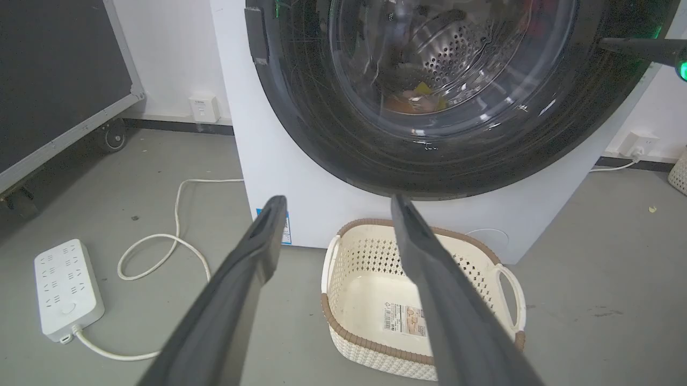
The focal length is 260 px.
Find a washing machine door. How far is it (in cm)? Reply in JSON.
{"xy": [322, 145], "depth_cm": 40.4}
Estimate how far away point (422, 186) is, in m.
0.428
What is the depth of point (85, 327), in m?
0.484
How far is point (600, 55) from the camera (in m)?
0.301
